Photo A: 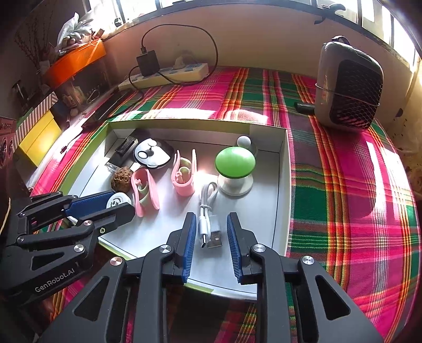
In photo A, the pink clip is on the left.
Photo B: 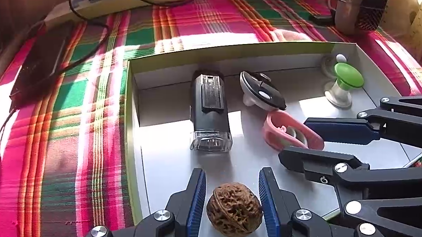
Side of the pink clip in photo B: right.
